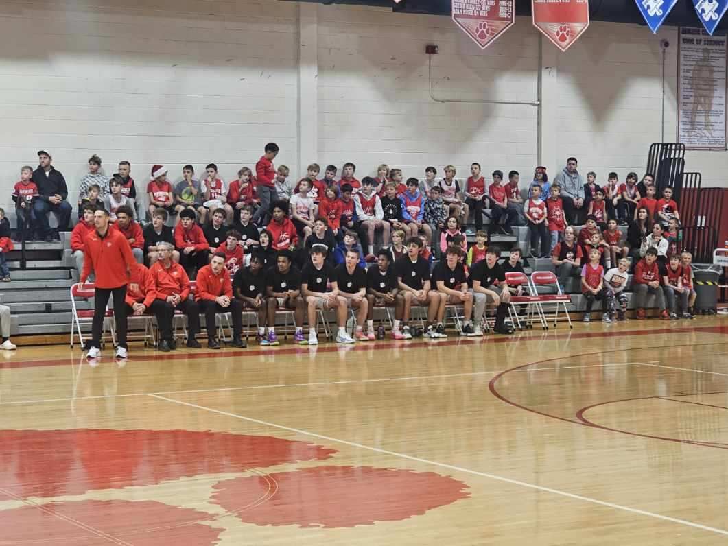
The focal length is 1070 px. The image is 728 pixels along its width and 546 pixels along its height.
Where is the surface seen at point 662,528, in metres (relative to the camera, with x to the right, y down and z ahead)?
(1.44, 1.23, 5.17)

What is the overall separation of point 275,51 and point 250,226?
4.03 m

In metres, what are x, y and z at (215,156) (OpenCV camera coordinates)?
(-2.46, -1.95, 17.88)

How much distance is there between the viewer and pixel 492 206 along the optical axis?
19093 mm

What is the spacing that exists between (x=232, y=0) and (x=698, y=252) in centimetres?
991

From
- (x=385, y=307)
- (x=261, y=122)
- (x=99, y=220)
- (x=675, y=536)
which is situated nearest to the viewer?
(x=675, y=536)

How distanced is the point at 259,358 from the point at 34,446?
532 cm

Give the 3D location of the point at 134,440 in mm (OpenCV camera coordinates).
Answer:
(-1636, 1193, 7672)

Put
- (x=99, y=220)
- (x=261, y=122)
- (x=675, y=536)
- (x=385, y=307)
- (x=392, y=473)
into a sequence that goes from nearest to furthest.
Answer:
(x=675, y=536)
(x=392, y=473)
(x=99, y=220)
(x=385, y=307)
(x=261, y=122)

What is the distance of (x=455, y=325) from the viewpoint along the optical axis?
16218 mm

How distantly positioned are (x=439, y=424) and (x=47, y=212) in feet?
30.8

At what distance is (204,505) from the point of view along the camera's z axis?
5707mm

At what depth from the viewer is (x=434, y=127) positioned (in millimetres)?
19703

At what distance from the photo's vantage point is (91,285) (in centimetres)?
1385

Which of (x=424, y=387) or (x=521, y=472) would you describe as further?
(x=424, y=387)

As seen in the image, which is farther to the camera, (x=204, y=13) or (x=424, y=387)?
(x=204, y=13)

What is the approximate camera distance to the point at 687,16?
20.3 meters

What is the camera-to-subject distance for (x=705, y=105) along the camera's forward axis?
876 inches

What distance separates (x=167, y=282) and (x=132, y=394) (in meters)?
3.72

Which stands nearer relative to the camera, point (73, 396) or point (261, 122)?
point (73, 396)

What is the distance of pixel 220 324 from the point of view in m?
14.3

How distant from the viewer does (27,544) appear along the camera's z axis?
495 centimetres

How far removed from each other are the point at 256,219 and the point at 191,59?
10.2ft
